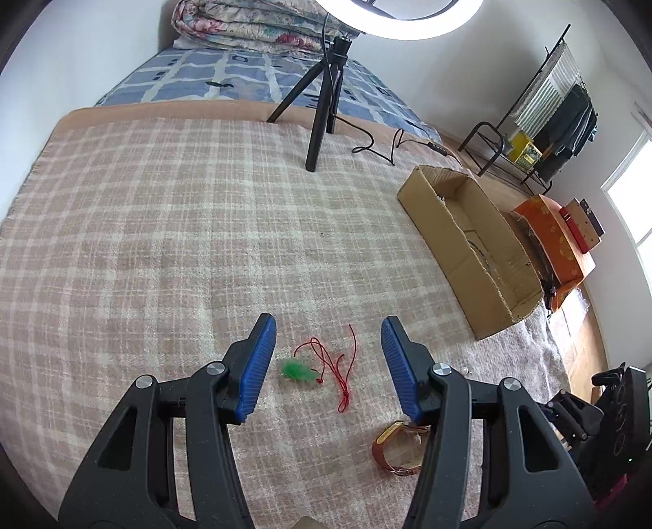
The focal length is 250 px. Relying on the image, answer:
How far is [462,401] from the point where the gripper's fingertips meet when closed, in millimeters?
83

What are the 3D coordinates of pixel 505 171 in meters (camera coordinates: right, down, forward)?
(1.903, -0.909, 2.082)

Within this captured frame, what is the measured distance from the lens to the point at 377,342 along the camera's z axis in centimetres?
22.9

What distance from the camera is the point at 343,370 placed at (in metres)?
0.202

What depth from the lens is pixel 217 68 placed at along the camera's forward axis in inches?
20.29

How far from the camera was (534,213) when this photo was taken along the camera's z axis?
1269 mm

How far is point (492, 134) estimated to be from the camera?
5.329ft

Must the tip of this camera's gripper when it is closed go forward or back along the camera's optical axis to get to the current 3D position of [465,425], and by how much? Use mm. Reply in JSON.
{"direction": "back", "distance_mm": 82}

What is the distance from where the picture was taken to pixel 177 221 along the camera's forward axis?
0.731 feet

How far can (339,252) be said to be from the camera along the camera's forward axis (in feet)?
0.897

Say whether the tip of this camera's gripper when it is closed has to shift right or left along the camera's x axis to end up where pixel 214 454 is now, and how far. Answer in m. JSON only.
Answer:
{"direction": "left", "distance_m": 0.027}

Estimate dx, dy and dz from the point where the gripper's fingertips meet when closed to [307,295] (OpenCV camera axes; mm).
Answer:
(-18, 1, 101)

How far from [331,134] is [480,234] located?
0.330 metres

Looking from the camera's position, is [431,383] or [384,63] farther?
[384,63]

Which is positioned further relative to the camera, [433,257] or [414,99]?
[414,99]

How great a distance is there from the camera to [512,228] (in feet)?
4.415

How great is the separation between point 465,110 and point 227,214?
2.259 metres

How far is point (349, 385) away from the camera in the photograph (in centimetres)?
19.7

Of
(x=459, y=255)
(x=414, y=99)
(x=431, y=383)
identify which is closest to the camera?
(x=431, y=383)

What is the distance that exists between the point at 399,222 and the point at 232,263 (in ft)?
0.752

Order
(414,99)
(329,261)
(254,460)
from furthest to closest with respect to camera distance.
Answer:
(414,99)
(329,261)
(254,460)

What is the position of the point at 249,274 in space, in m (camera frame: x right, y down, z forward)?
(-0.071, 0.016, 0.222)

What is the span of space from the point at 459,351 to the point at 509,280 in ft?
0.670

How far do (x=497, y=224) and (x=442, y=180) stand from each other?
129mm

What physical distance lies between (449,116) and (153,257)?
7.426ft

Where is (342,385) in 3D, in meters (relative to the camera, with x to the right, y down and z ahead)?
(0.014, 0.110, 0.194)
